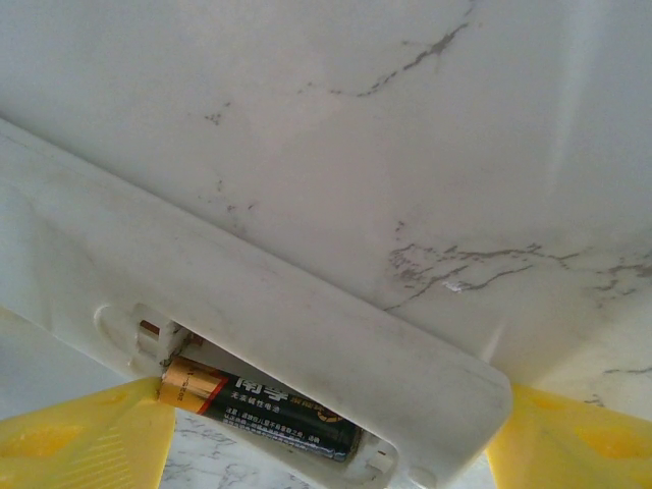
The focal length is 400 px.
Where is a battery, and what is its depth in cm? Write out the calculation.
Pixel: (292, 420)
Endpoints: (163, 376), (357, 442)
Apparent size = √((357 - 163)² + (442 - 376)²) = 205 px
Real size ≈ 4.4 cm
Distance = focal length · real size / apparent size = 400 · 4.4 / 205 = 8.6 cm
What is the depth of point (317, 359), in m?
0.07
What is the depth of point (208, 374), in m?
0.09
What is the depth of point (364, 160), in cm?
7.3
